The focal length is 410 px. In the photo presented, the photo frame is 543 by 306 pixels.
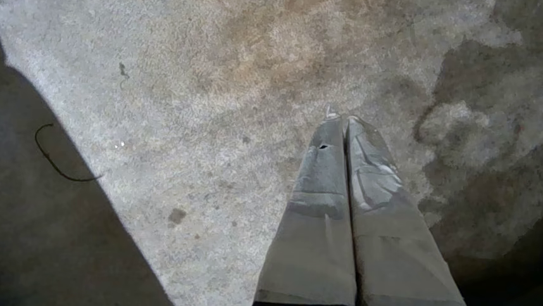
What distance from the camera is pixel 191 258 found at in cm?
55.0

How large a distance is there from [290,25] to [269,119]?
0.367ft

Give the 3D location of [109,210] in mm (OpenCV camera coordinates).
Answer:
(-209, 75, 548)

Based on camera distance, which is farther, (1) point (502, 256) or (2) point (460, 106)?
(1) point (502, 256)

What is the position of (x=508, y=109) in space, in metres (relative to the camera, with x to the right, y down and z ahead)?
(0.279, -0.051, 0.457)

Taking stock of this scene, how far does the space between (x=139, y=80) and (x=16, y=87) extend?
15.6 cm

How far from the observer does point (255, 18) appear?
0.467 metres

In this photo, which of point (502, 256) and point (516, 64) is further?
point (502, 256)

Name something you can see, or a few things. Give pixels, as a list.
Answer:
- thin dark thread (56, 168)

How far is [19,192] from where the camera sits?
556 millimetres

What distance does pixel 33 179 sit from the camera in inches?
21.61

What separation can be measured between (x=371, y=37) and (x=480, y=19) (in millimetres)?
123

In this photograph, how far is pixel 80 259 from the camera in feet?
1.869

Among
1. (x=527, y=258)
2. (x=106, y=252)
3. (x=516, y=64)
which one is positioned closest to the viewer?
(x=516, y=64)

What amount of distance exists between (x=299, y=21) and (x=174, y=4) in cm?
14.4

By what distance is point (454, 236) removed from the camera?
503 millimetres

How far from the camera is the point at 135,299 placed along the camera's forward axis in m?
0.575

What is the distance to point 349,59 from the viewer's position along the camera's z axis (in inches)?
18.31
